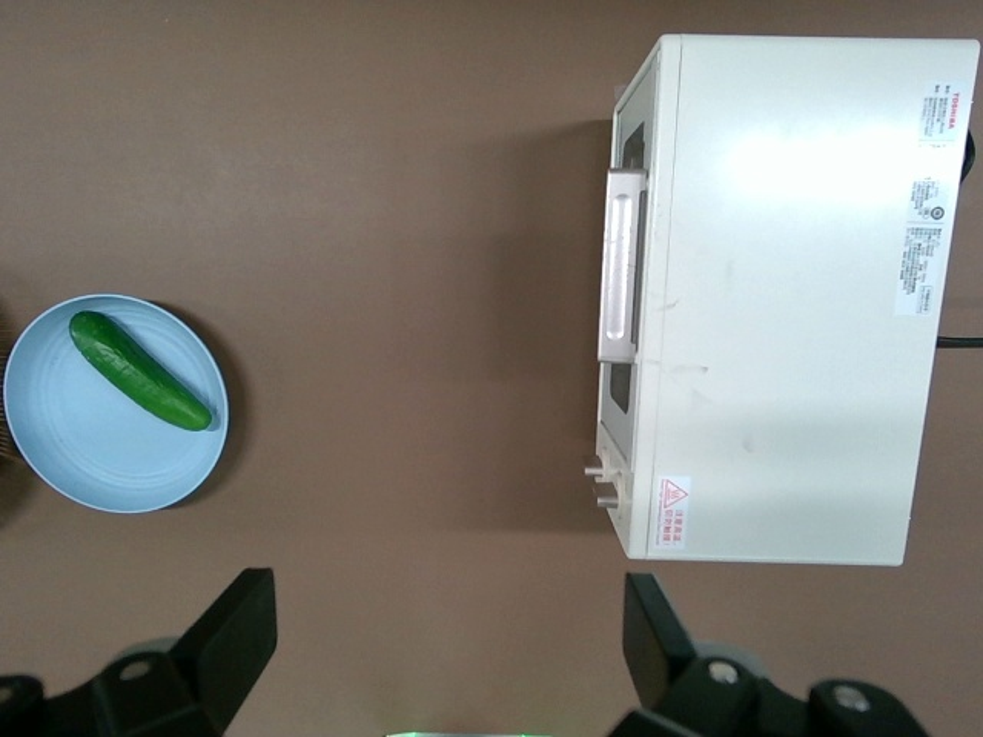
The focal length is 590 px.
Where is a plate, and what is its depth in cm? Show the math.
Location: (89, 441)
Edges: (115, 295), (115, 512)
Apparent size = 512 - 295 = 217 px
Real size ~ 22.5 cm
Distance from the camera = focal length * real size / apparent size = 590 * 22.5 / 217 = 61.2 cm
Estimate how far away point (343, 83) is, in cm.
56.6
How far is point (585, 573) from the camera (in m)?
0.651
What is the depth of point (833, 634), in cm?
66.3
